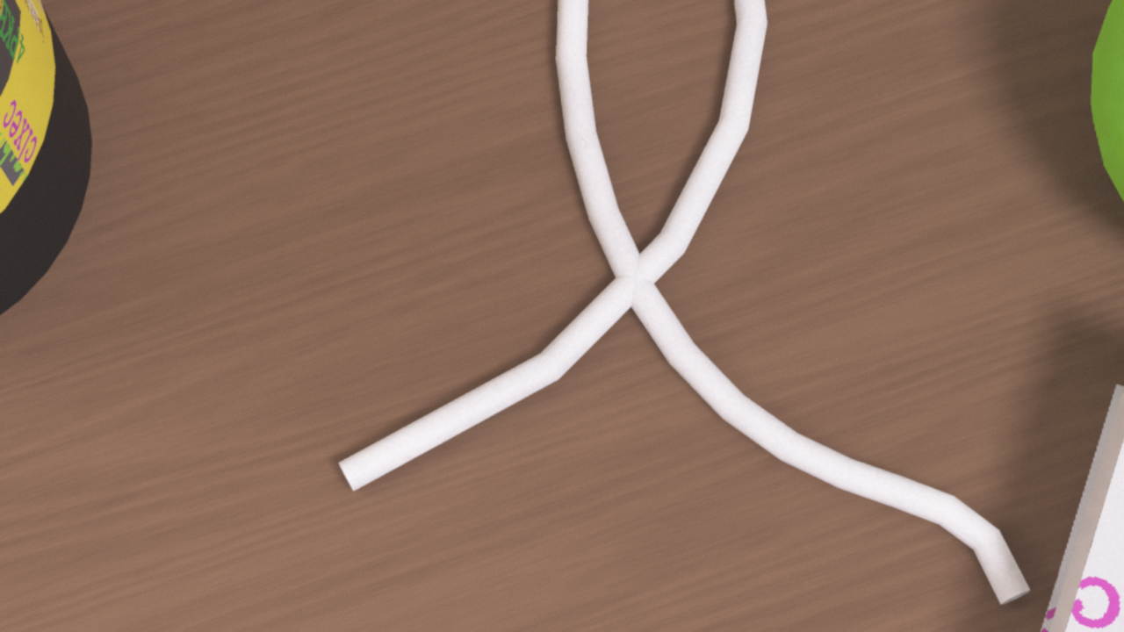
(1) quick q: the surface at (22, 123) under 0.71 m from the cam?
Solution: yes
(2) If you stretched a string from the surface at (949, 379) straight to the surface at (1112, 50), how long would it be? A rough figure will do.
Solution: 0.08 m
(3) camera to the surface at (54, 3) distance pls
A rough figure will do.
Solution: 0.52 m
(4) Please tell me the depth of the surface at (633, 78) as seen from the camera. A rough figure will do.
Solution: 0.52 m
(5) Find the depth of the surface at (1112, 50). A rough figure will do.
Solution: 0.47 m
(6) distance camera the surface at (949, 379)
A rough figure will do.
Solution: 0.50 m
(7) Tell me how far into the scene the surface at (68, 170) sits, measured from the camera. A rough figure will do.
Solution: 0.49 m
